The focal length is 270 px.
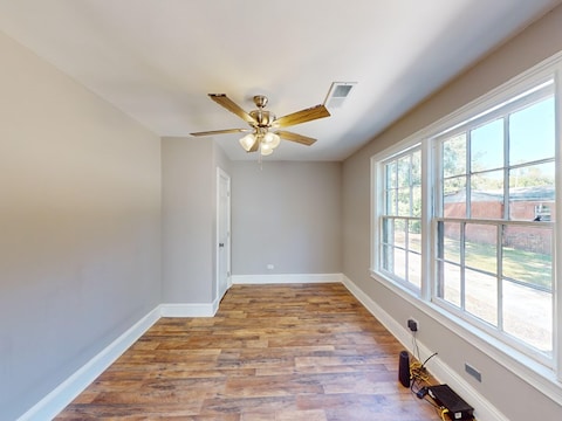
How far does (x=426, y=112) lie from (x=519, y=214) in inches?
48.5

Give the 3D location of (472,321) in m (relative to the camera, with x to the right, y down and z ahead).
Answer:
(1.44, 0.83, 2.00)

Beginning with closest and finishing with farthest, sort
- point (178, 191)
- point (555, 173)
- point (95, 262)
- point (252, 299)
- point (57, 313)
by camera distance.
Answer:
point (555, 173)
point (57, 313)
point (95, 262)
point (178, 191)
point (252, 299)

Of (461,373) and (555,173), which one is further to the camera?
(461,373)

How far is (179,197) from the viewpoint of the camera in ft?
11.9

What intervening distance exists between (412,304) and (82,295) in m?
3.02

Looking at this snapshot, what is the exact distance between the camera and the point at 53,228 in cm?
186

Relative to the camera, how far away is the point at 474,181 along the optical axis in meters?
2.02

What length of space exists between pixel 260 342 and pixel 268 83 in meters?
2.61

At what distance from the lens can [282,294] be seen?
4636 millimetres

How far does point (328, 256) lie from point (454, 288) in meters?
3.22

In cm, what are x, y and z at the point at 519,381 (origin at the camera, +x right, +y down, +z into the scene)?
(137, 99, 153)

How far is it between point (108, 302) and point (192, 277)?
4.04 ft

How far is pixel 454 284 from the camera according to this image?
2239 mm

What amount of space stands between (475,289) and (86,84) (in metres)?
3.46

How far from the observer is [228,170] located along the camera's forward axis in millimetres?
4969

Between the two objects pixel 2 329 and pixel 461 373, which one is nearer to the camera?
pixel 2 329

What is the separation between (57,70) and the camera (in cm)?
191

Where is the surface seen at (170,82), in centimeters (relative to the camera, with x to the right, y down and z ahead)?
(-87, -100, 209)

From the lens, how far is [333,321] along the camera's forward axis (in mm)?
3484

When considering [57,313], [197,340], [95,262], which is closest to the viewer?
[57,313]

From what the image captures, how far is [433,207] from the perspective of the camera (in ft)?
8.04

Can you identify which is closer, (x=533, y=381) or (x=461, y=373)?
(x=533, y=381)
